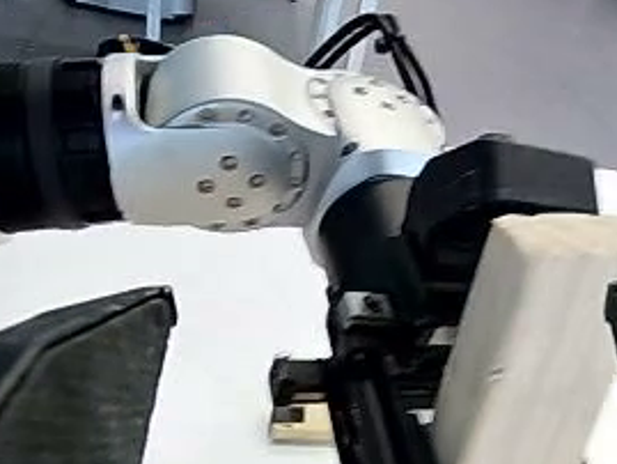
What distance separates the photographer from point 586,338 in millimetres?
152

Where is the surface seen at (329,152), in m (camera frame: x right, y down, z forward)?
(0.008, -0.027, 0.245)

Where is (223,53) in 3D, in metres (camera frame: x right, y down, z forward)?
(-0.029, -0.062, 0.251)

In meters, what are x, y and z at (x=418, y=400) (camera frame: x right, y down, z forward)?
(0.030, 0.046, 0.186)

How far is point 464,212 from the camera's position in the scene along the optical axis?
168 millimetres

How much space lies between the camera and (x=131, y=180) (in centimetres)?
24.6

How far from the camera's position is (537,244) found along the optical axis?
0.472 feet

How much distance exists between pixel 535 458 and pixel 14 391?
13.0cm

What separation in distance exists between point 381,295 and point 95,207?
0.11 metres

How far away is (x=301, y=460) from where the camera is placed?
1.297 feet

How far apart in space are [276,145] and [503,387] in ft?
0.41

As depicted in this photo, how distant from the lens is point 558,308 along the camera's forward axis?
14.7cm

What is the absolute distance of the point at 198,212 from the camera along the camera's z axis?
0.842 feet

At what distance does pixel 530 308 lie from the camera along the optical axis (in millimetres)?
145

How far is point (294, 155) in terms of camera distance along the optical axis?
0.25 meters
